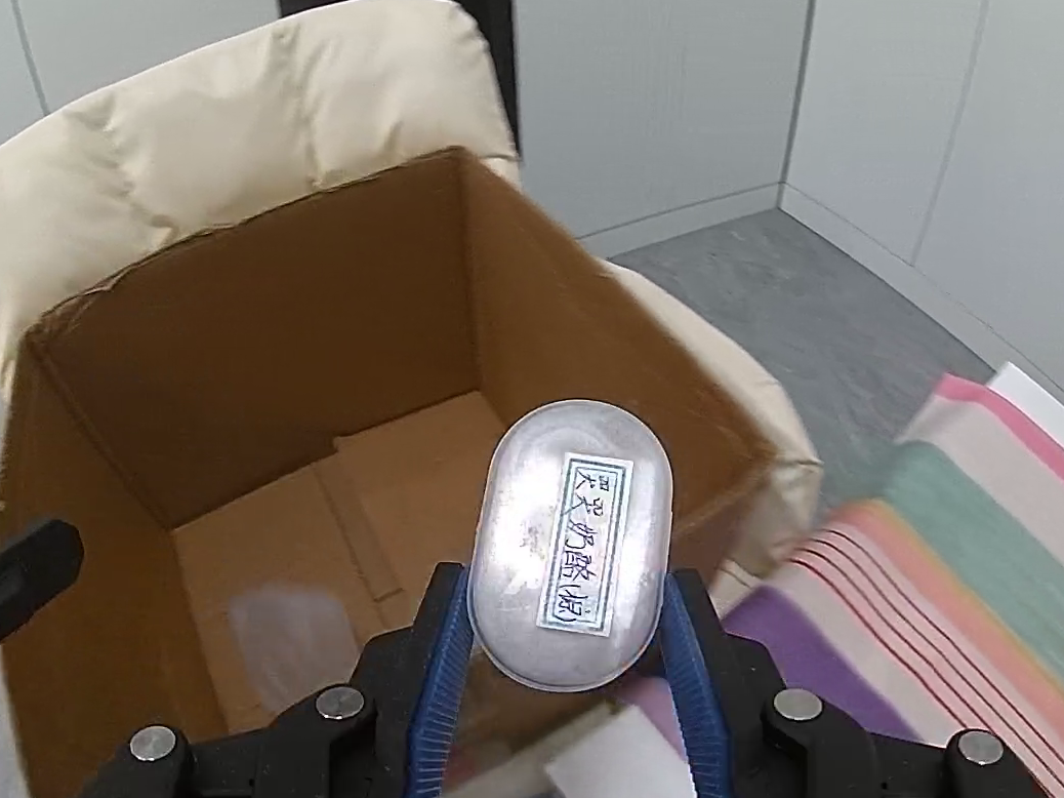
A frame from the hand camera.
The striped cloth located at (x=946, y=601) sits 13.4 inches from the camera.
The width across the label located at (x=576, y=601) works out to 0.5 inches.
The z-distance from the camera to the label located at (x=576, y=601) is 4.5 inches.
